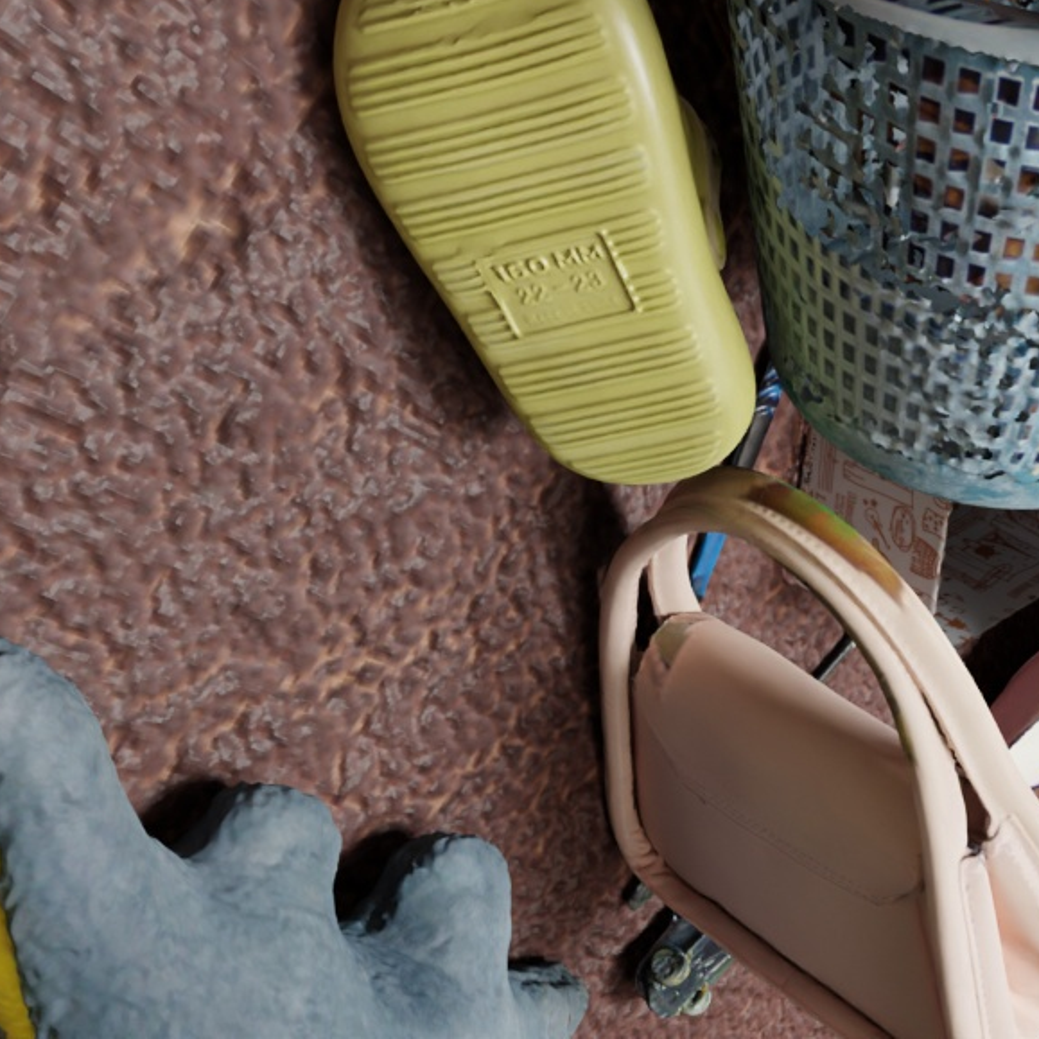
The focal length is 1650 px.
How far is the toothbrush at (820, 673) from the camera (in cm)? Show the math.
Edges: (850, 636), (626, 907)
Real size parallel to the image plane ≈ 15.7 cm
Size in pixels = √((850 - 626)² + (907 - 636)²) = 352 px
Distance = focal length × real size / size in pixels = 1650 × 15.7 / 352 = 73.6 cm
